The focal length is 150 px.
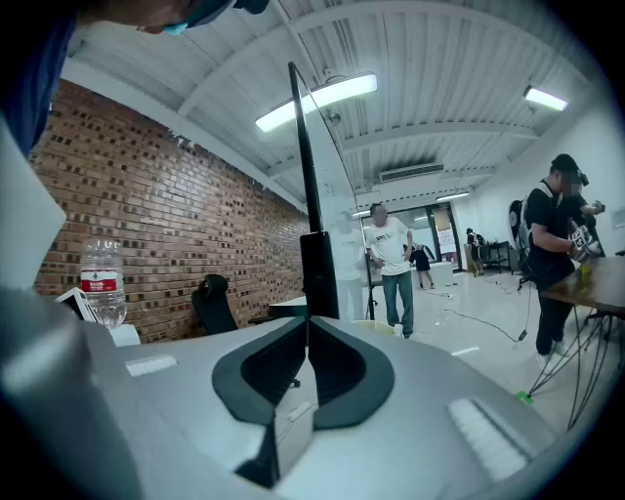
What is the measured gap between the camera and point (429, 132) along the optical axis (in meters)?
1.351

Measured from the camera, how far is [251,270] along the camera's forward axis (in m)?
1.415

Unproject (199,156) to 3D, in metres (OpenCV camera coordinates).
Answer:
(-1.032, -0.828, 1.022)

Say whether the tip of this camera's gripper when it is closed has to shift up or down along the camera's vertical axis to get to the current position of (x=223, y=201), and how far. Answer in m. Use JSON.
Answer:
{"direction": "up", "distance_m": 0.484}

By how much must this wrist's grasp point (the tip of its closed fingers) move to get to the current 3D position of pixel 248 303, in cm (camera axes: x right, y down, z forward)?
(-60.5, 48.0, 118.3)

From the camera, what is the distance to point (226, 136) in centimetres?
122.8

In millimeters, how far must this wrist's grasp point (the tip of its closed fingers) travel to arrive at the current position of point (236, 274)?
1347

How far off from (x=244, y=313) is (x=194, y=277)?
0.555 m

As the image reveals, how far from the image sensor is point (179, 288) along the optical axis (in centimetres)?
78.0

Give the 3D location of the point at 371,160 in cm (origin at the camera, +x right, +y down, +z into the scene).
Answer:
(90.7, -134.2, 200.1)

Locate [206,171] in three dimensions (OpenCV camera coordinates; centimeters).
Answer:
(-97.4, -69.6, 109.0)

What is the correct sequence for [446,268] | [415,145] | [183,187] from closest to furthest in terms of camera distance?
[183,187] < [415,145] < [446,268]

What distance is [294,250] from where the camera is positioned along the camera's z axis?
7.277 ft

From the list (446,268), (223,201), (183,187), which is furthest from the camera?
(446,268)

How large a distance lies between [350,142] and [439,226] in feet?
10.448

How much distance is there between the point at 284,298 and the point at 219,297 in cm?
100.3

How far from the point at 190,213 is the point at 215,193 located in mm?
322

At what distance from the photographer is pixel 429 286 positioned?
9.367 ft

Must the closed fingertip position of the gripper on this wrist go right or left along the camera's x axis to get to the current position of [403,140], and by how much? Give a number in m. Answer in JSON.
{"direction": "right", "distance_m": 1.234}

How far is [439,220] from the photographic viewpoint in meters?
3.029

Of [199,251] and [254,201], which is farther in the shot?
[254,201]

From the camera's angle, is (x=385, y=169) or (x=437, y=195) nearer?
(x=385, y=169)

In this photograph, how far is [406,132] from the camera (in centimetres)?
144.2

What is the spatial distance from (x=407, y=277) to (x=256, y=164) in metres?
2.351

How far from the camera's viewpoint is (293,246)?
2.209 meters

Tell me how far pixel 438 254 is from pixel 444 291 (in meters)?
0.998

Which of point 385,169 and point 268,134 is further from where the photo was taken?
point 385,169
